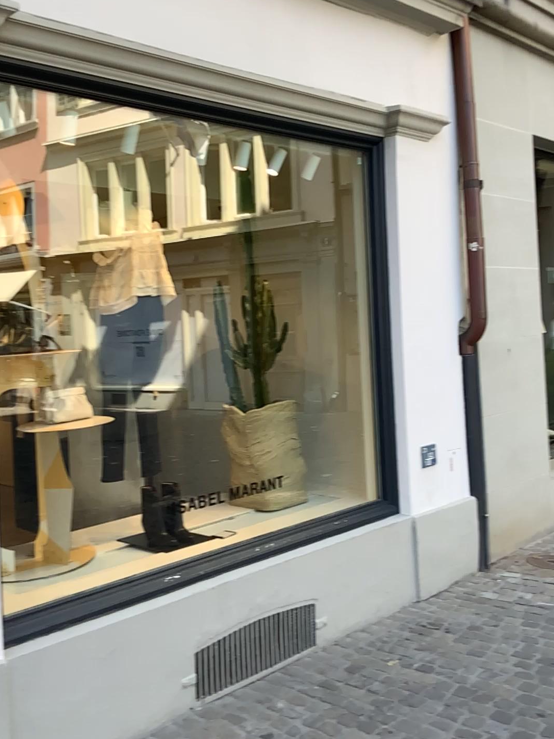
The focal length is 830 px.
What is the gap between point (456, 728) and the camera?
320cm

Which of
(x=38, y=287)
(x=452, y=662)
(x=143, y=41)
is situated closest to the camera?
(x=143, y=41)

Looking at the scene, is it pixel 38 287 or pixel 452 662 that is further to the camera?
pixel 38 287

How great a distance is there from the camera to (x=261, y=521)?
431 cm

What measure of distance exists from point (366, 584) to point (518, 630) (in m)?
0.75

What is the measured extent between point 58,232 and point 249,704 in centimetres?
240

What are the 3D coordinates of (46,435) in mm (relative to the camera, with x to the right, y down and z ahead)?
(-1029, 295, 3719)

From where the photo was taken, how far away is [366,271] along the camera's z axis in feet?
15.1

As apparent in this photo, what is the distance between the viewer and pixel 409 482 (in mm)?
4566

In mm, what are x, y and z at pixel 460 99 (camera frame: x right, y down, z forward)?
(1072, -1573, 4787)

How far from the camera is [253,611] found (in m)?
3.70

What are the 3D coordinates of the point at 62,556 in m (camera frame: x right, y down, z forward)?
(-0.95, 0.83, 3.73)

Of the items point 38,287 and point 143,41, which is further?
point 38,287

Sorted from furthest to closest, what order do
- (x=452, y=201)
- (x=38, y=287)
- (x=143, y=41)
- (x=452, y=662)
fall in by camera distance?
(x=452, y=201) > (x=38, y=287) > (x=452, y=662) > (x=143, y=41)

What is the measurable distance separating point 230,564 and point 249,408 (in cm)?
127

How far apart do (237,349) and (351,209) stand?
1088 mm

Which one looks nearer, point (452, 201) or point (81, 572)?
point (81, 572)

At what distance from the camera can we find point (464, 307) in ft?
16.1

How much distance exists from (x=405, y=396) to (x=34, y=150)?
7.61 ft

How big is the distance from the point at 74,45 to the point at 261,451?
2.52 metres

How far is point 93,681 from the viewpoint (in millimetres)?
3078

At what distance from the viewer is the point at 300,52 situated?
153 inches

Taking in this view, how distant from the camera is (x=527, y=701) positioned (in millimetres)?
3389
